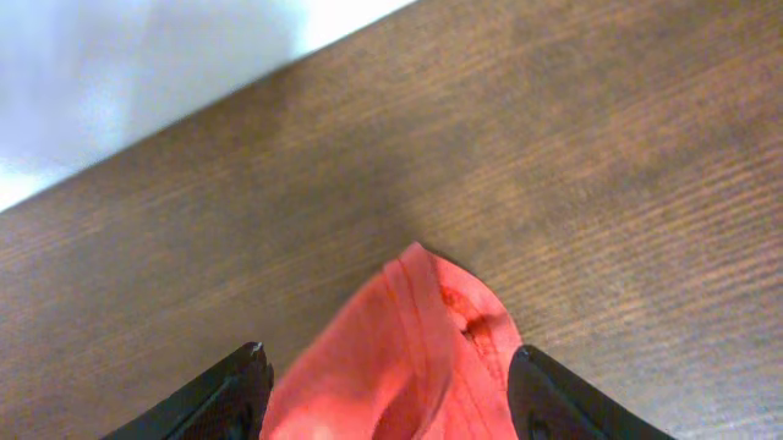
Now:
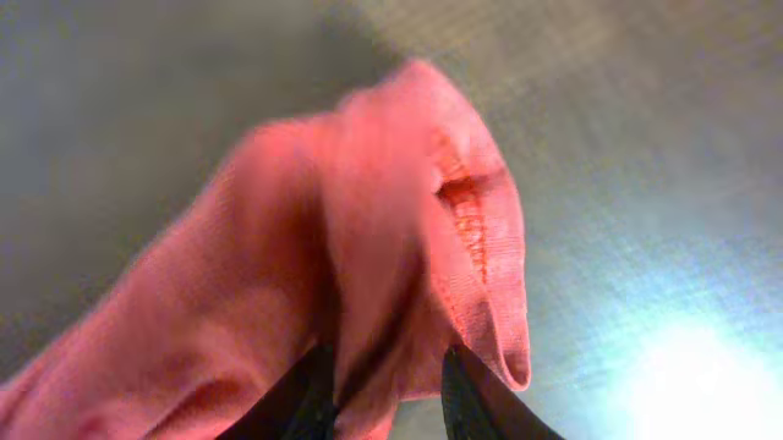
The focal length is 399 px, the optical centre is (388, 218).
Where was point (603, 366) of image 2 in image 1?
out of view
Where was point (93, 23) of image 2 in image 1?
[341, 280]
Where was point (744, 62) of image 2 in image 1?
[756, 360]
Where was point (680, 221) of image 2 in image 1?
out of view
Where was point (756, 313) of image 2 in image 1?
out of view
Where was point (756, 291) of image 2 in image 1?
out of view
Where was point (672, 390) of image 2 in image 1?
out of view
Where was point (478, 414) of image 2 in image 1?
on the gripper
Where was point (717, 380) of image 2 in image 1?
out of view
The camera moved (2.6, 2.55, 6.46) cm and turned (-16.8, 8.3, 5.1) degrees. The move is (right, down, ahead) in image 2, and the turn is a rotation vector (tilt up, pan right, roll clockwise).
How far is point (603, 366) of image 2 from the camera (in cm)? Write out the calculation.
Match in image 1: out of view, so can't triangulate
Depth by eye ≈ 9.0 cm
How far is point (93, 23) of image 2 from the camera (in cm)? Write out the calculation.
Match in image 1: (341, 280)
Lens distortion: small
Corrected for the turn = (341, 280) rotated by (16.8, -8.3, -5.1) degrees = (282, 169)
Disparity in x = 282 − 93 = 189 px
Pixels from centre = 282 − 388 = -106 px
Depth = (focal length × move right − pixels from centre × move ahead) / disparity = (399 × 2.6 − (-106) × 6.46) / 189 = (1037.4 − (-684.76)) / 189 = 1722.16 / 189 = 9.1 cm
